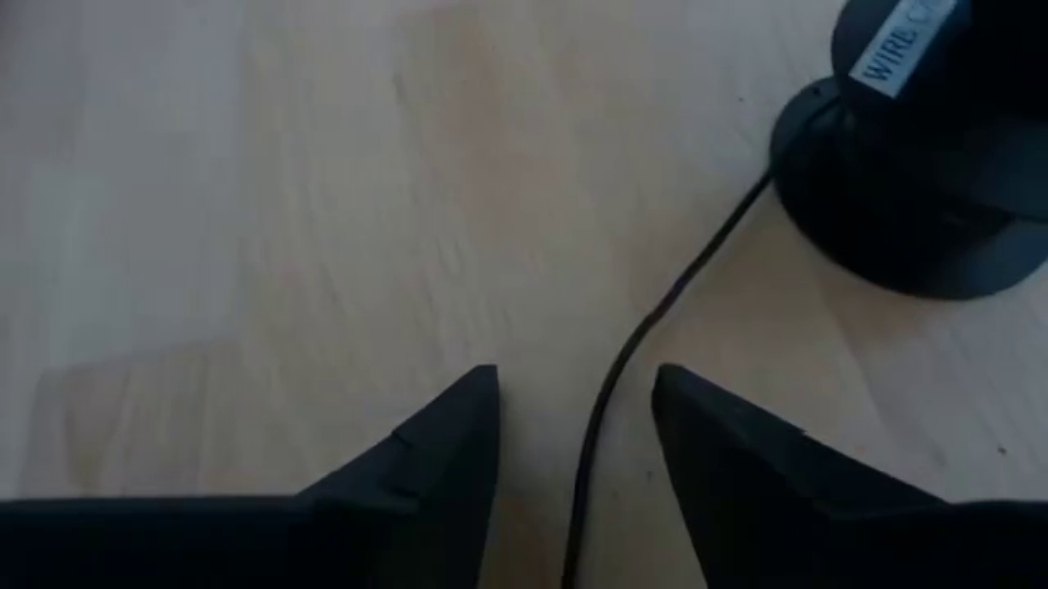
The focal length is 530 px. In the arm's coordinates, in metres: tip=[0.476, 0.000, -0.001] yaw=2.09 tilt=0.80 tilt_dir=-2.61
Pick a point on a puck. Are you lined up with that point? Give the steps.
Puck: at (917, 215)
Spot straight below the gripper: (582, 386)
Gap right in the image ≈ 0.066 m
Gap up in the image ≈ 0.028 m
Image right, in the arm's axes = (cos(yaw), sin(yaw)) = (cos(2.09), sin(2.09)) = (-0.496, 0.868)
Image up, in the arm's axes = (-sin(yaw), cos(yaw)) = (-0.868, -0.496)
Move = gap right * image right + gap up * image up = 0.066 * (-0.496, 0.868) + 0.028 * (-0.868, -0.496) = (-0.057, 0.043) m
New position = tip + move = (0.476, 0.000) + (-0.057, 0.043) = (0.419, 0.043) m
Distance to move = sqrt((-0.057)^2 + 0.043^2) = 0.071 m
Lined up (within 0.02 m)? 0.071 >= 0.02, so no
